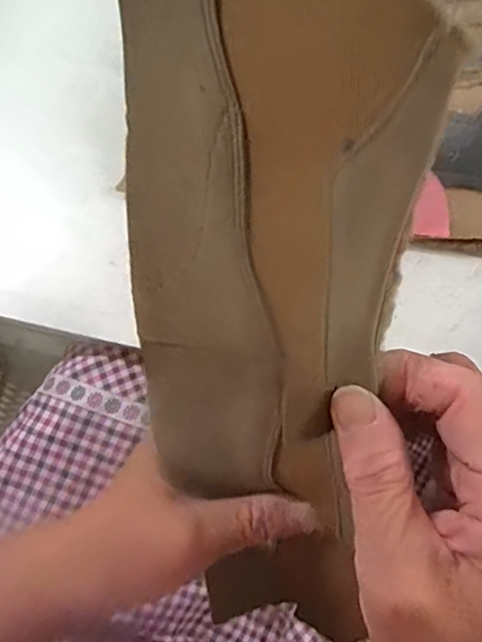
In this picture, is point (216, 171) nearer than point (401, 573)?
No

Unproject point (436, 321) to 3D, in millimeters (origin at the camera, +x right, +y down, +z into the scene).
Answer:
(141, 0, 377)

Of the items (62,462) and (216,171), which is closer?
(216,171)

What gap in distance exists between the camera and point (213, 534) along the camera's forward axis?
9.50 inches

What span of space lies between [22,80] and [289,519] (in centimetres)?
52.1

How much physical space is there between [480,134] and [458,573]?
1.003ft

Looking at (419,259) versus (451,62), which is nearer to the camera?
(451,62)

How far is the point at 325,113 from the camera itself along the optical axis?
0.162 meters

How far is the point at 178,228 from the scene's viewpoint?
0.667ft

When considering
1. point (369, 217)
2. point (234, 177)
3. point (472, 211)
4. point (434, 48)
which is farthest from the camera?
point (472, 211)

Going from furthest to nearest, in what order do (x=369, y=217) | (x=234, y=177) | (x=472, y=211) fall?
(x=472, y=211)
(x=234, y=177)
(x=369, y=217)

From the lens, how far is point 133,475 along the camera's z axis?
25.8 cm

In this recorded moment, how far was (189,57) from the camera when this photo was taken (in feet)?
0.580

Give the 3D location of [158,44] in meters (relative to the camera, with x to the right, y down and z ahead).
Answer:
(-0.028, -0.096, 0.179)

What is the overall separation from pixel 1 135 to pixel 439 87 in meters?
0.541

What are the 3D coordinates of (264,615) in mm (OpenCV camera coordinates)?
(19, 226, 442)

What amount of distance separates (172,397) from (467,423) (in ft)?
0.402

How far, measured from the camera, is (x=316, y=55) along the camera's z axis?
158 millimetres

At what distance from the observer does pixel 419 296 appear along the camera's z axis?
383 millimetres

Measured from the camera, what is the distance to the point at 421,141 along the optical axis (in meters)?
0.148

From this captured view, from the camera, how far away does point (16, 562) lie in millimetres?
274

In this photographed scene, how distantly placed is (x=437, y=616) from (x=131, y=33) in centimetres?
21.0
